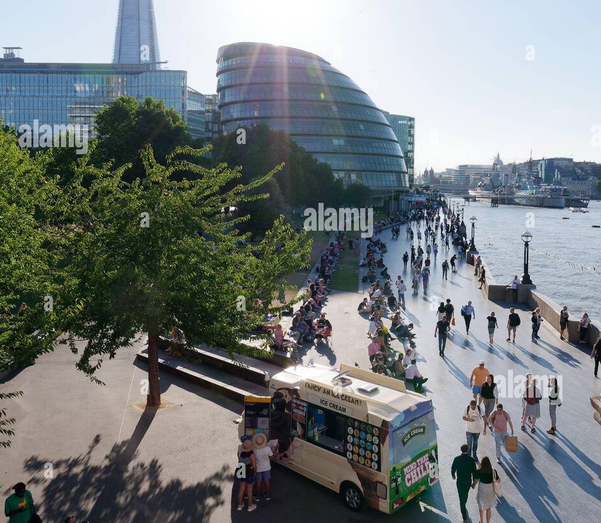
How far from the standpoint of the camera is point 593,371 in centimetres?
1639

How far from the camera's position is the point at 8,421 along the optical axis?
770 centimetres

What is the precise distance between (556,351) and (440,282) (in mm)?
15189

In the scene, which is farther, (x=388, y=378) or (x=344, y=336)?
(x=344, y=336)

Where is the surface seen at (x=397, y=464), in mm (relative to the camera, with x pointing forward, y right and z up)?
(8630, 1502, -3131)

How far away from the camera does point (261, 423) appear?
33.3 ft

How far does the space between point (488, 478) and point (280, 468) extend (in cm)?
420

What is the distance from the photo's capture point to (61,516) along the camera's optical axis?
370 inches

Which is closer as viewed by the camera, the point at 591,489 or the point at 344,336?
the point at 591,489

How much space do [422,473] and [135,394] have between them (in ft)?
29.4

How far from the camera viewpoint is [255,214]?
131 ft

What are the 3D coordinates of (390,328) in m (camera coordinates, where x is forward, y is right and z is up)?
(21.24, 3.44, -2.56)

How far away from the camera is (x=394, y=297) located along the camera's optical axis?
26.3 metres

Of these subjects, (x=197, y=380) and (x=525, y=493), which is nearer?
(x=525, y=493)

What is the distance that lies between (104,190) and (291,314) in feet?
34.5

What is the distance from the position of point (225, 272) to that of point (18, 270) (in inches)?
176

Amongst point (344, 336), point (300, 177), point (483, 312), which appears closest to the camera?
point (344, 336)

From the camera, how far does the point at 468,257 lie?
42.5 meters

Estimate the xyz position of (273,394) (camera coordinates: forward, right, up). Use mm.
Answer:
(10500, -494, -2471)

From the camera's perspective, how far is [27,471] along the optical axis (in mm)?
10997

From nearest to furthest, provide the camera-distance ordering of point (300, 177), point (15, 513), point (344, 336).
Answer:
1. point (15, 513)
2. point (344, 336)
3. point (300, 177)

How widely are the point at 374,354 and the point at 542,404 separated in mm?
4779

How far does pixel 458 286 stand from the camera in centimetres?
3201
